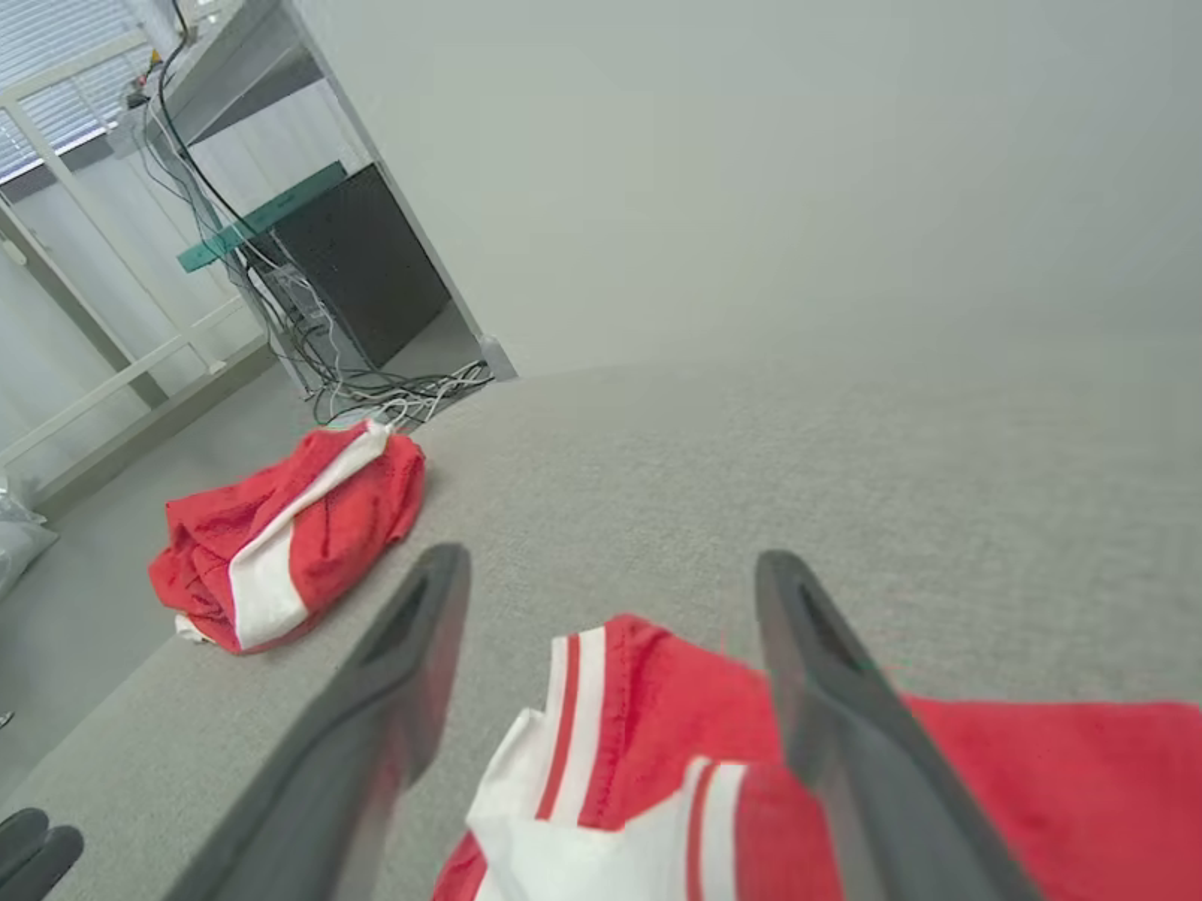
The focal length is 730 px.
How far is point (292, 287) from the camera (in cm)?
175.6
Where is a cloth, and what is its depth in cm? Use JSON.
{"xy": [275, 540], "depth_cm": 36.7}
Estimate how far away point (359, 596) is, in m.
0.364
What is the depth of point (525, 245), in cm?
89.4
